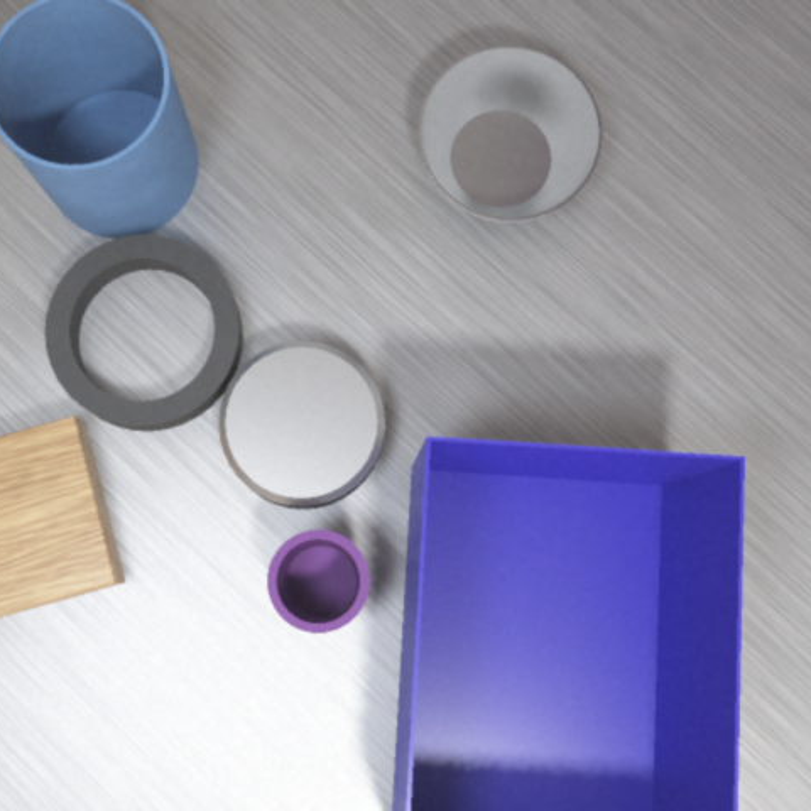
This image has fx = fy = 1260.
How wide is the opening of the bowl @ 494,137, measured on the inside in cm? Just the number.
9
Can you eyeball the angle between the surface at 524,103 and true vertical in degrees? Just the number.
32
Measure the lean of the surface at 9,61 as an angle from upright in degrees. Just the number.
0
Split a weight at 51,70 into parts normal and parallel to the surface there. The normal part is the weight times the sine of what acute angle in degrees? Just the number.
0
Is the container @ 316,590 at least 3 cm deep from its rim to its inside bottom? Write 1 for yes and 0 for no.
1
